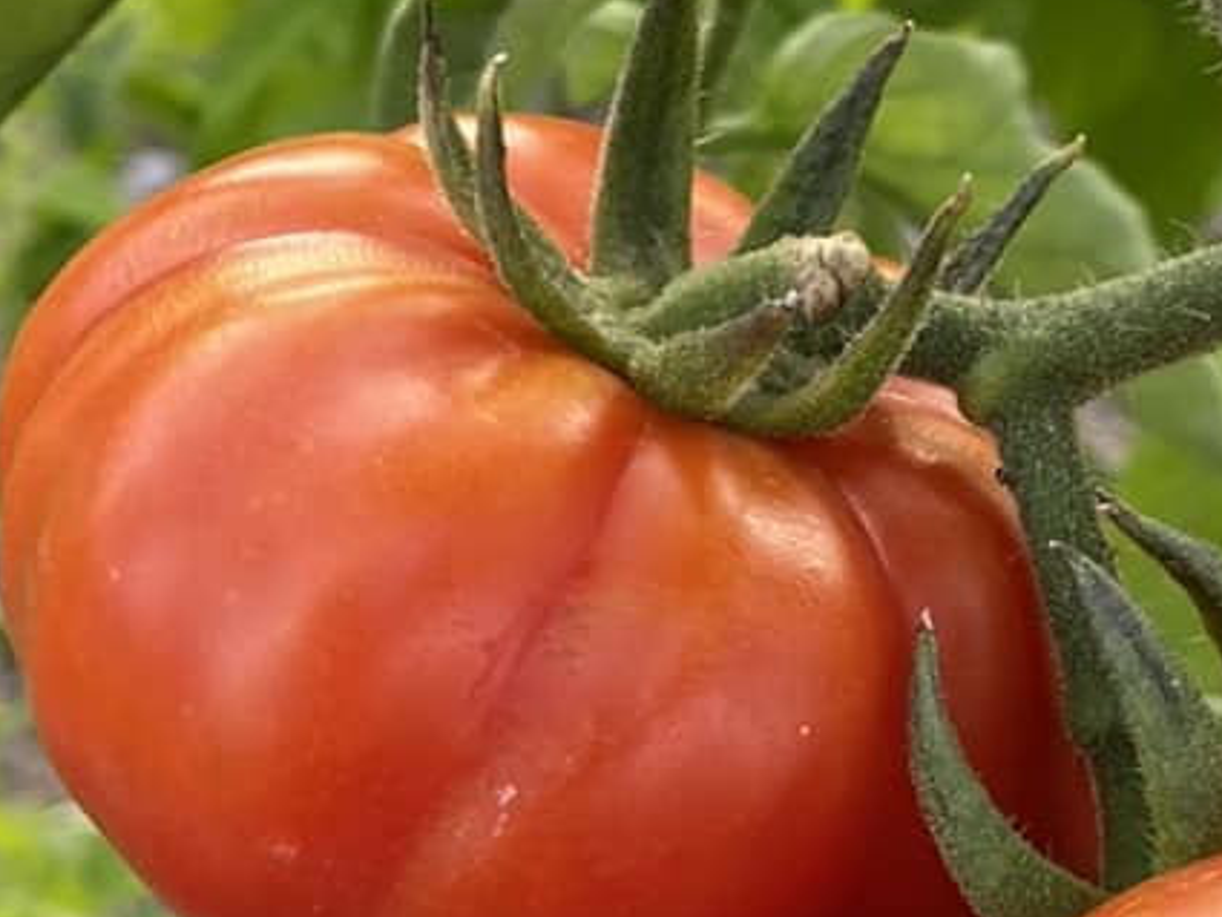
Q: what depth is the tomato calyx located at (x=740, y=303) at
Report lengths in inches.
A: Around 14.2 inches.
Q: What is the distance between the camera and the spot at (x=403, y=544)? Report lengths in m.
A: Around 0.345 metres.
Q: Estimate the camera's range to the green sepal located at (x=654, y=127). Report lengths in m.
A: Around 0.371 metres.
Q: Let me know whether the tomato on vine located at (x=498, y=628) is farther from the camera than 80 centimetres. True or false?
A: False.
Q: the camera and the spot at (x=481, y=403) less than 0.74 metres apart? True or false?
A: True.
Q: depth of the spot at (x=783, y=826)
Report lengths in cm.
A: Around 35.1 centimetres.
